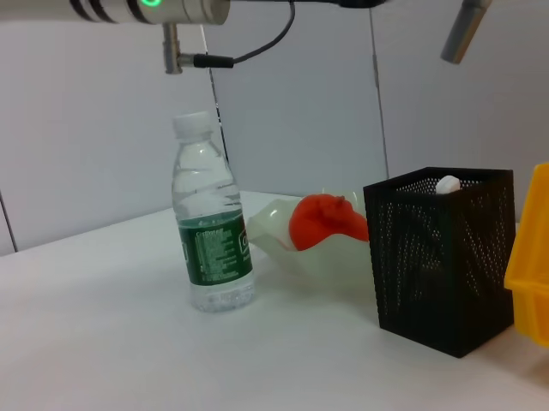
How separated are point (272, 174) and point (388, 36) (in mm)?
348

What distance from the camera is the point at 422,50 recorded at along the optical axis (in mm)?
632

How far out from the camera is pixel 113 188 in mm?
911

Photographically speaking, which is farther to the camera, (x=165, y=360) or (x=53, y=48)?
(x=53, y=48)

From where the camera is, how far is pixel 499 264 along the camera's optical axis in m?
0.349

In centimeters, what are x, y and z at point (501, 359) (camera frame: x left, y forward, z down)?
(-13.9, 33.0, 9.6)

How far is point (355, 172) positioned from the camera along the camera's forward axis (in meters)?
0.772

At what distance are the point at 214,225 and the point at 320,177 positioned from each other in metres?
0.415

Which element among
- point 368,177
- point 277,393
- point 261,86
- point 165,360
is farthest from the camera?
point 261,86

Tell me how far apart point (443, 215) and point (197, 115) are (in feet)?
0.741

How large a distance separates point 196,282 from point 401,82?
0.382m

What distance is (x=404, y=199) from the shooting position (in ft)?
1.104

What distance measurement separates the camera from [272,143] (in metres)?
0.912

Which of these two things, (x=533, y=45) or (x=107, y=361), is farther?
(x=533, y=45)

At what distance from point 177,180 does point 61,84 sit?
19.70 inches

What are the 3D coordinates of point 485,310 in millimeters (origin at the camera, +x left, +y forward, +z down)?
(-135, 346, 69)

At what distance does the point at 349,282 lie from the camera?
18.82 inches

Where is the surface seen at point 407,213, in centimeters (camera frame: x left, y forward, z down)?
(-8.3, 33.8, 0.5)

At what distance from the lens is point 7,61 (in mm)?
794

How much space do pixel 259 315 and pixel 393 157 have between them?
0.350 meters

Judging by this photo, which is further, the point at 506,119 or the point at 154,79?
the point at 154,79

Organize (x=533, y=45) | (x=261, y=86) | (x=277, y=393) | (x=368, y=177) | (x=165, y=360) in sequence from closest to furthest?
1. (x=277, y=393)
2. (x=165, y=360)
3. (x=533, y=45)
4. (x=368, y=177)
5. (x=261, y=86)

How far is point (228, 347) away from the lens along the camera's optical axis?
1.320 ft
